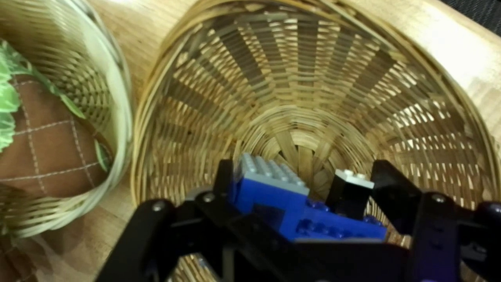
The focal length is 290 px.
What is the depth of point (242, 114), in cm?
18.1
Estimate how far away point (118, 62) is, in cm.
15.5
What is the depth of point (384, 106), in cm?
15.4
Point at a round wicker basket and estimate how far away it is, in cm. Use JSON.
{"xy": [313, 59], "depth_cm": 14.7}
